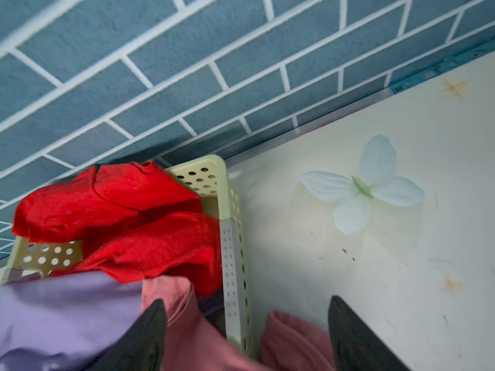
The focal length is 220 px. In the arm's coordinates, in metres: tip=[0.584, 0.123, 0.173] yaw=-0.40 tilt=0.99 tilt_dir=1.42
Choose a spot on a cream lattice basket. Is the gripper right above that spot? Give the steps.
Cream lattice basket: pixel (230, 248)
Where the gripper would land: (296, 301)
Offset right in the image ≈ -0.034 m
Offset up in the image ≈ 0.037 m
Image right, in the arm's axes = (cos(yaw), sin(yaw)) = (cos(-0.40), sin(-0.40)) = (0.921, -0.389)
Image up, in the arm's axes = (-sin(yaw), cos(yaw)) = (0.389, 0.921)
Move = offset right * image right + offset up * image up = -0.034 * (0.921, -0.389) + 0.037 * (0.389, 0.921) = (-0.017, 0.047) m
Target = tip + move = (0.584, 0.123) + (-0.017, 0.047) = (0.567, 0.170) m
Distance to move = sqrt((-0.017)^2 + 0.047^2) = 0.050 m
Lined up (within 0.02 m)? 0.050 >= 0.02, so no
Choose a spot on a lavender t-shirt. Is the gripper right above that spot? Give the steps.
Lavender t-shirt: pixel (57, 317)
Where the gripper would land: (296, 301)
Offset right in the image ≈ -0.193 m
Offset up in the image ≈ -0.009 m
Image right, in the arm's axes = (cos(yaw), sin(yaw)) = (cos(-0.40), sin(-0.40)) = (0.921, -0.389)
Image up, in the arm's axes = (-sin(yaw), cos(yaw)) = (0.389, 0.921)
Move = offset right * image right + offset up * image up = -0.193 * (0.921, -0.389) + (-0.009) * (0.389, 0.921) = (-0.181, 0.067) m
Target = tip + move = (0.584, 0.123) + (-0.181, 0.067) = (0.403, 0.190) m
Distance to move = sqrt((-0.181)^2 + 0.067^2) = 0.193 m
Lined up (within 0.02 m)? 0.193 >= 0.02, so no
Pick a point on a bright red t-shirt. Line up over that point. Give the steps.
Bright red t-shirt: pixel (125, 214)
Where the gripper would land: (296, 301)
Offset right in the image ≈ -0.198 m
Offset up in the image ≈ 0.096 m
Image right, in the arm's axes = (cos(yaw), sin(yaw)) = (cos(-0.40), sin(-0.40)) = (0.921, -0.389)
Image up, in the arm's axes = (-sin(yaw), cos(yaw)) = (0.389, 0.921)
Move = offset right * image right + offset up * image up = -0.198 * (0.921, -0.389) + 0.096 * (0.389, 0.921) = (-0.145, 0.165) m
Target = tip + move = (0.584, 0.123) + (-0.145, 0.165) = (0.439, 0.288) m
Distance to move = sqrt((-0.145)^2 + 0.165^2) = 0.220 m
Lined up before the move (within 0.02 m)? 0.220 >= 0.02, so no
